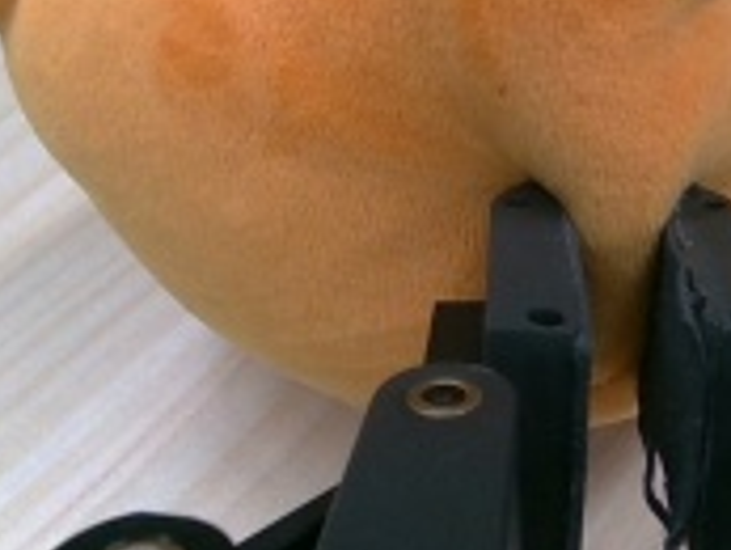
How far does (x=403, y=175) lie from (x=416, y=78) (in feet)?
0.039

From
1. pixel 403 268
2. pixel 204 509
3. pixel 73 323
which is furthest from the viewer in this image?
pixel 73 323

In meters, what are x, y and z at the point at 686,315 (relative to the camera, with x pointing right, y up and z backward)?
(0.029, -0.004, -0.080)

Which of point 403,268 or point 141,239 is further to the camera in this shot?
point 141,239

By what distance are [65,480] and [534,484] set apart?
0.124 metres

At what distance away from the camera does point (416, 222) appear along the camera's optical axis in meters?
0.106

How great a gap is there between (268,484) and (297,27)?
10.0 centimetres

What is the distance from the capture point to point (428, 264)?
109mm

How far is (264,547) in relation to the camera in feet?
0.226

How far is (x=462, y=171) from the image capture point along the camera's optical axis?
101 mm

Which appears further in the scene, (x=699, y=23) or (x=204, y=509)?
(x=204, y=509)

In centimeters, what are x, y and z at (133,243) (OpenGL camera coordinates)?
(-3.3, 0.5, -14.2)

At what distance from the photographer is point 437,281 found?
0.361ft

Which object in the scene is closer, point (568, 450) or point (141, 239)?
point (568, 450)

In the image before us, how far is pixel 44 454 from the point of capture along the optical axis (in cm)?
18.5

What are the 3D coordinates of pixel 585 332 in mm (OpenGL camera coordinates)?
(18, -5, -76)

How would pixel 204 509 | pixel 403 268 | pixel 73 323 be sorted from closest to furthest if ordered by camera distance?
1. pixel 403 268
2. pixel 204 509
3. pixel 73 323

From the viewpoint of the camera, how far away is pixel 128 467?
0.595 feet

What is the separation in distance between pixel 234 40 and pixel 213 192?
3.0 centimetres

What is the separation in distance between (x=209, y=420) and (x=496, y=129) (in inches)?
4.26

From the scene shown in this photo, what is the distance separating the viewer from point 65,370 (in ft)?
0.642

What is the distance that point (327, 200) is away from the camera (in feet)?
0.356

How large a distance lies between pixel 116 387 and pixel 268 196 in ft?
0.258
